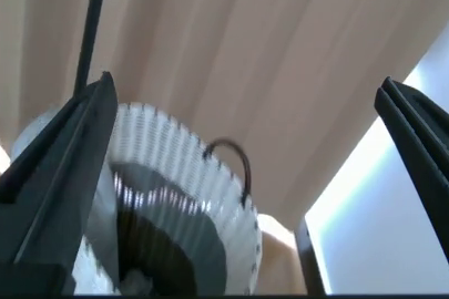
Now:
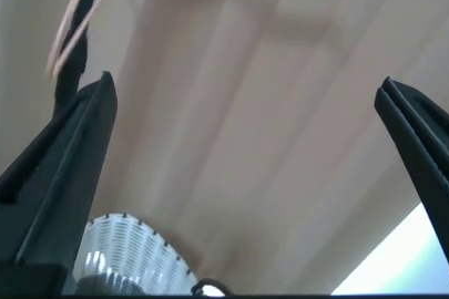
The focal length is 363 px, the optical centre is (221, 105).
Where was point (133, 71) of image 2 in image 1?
out of view
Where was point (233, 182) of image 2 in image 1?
[234, 95]
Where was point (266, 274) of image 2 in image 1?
[268, 193]
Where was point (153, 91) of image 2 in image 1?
[162, 3]
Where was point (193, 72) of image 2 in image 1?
out of view
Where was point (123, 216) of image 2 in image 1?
[142, 108]
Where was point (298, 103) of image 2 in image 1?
[287, 12]
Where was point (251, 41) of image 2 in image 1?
out of view
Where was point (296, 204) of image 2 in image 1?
[291, 117]
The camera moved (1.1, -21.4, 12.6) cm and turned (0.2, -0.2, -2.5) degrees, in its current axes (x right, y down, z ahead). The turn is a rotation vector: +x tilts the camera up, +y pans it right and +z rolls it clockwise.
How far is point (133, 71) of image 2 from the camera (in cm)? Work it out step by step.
Match in image 1: out of view, so can't triangulate
Depth by eye ≈ 69.6 cm
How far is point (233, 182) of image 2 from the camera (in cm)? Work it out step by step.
Match in image 1: (234, 95)
Lens distortion: small
With the camera's turn undone = (234, 95) rotated by (-0.2, 0.2, 2.5) degrees = (236, 97)
Parallax in y = 97 − 182 = -85 px
Pixels from centre = 97 − 105 = -8 px
Depth = (focal length × move down − pixels from centre × move ahead) / parallax = (363 × (-21.4) − (-8) × 12.6) / (-85) = (-7768.2 − (-100.8)) / (-85) = -7667.4 / (-85) = 90.2 cm
